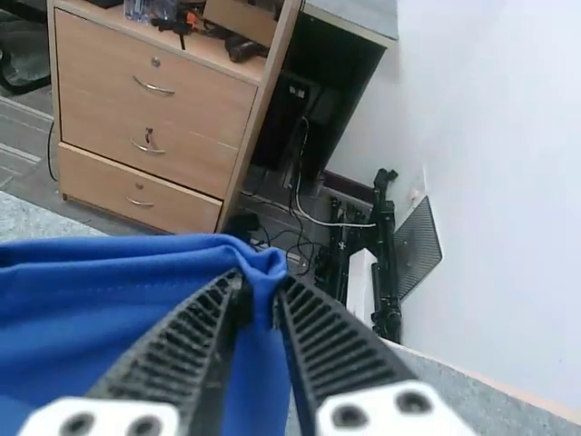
How far back from the lens is the wooden drawer cabinet seen at (x=146, y=118), in inches?
The camera is 41.5 inches from the wooden drawer cabinet seen at (x=146, y=118).
Assess if point (x=515, y=322) is at a larger distance from the camera than point (x=263, y=152).
No.
Camera distance of point (x=567, y=163), in inches?
Point (x=567, y=163) sits about 31.0 inches away.
Can you tell how far point (x=426, y=40) is from the camera, in inches?
Looks like 56.2 inches.
Work out which of point (x=555, y=44) and point (x=28, y=205) is closer to the camera.
It's point (x=28, y=205).
What depth does the camera see point (x=235, y=213) at, in inches?
Point (x=235, y=213) sits about 58.3 inches away.
Quick check: how far is point (x=263, y=152) from the wooden drawer cabinet seen at (x=146, y=118), in inches?
Estimated: 24.9 inches.
